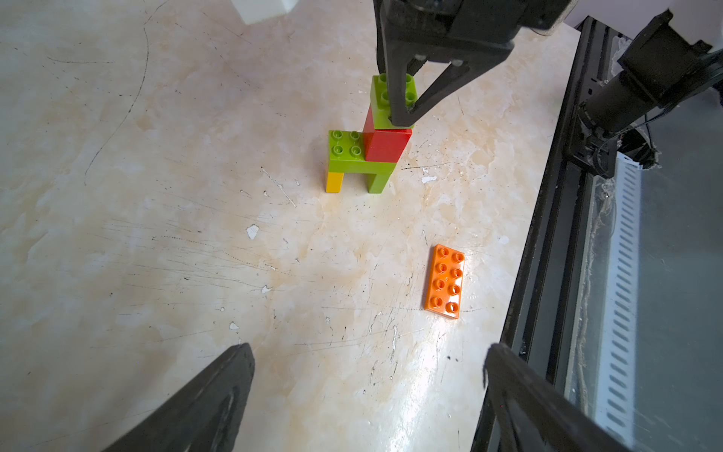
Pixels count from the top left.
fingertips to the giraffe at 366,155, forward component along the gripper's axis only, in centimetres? About 16 cm.
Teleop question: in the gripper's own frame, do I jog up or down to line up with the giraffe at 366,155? Up.
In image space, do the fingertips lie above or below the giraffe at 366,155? Below.
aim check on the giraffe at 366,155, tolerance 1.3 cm No.
